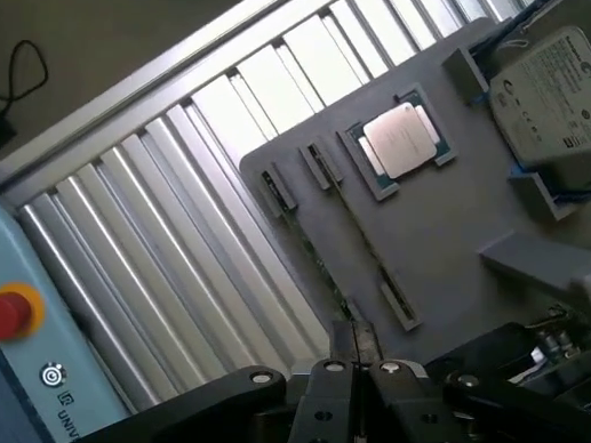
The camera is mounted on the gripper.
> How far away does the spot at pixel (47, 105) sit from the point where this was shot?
121.3 cm.
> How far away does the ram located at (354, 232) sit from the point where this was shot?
32.0 cm.
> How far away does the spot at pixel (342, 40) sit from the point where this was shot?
32.3 cm.
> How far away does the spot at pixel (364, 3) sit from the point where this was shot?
31.8 cm.
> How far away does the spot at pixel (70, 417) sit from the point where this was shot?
30.6 cm.
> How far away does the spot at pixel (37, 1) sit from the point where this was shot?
119.6 cm.
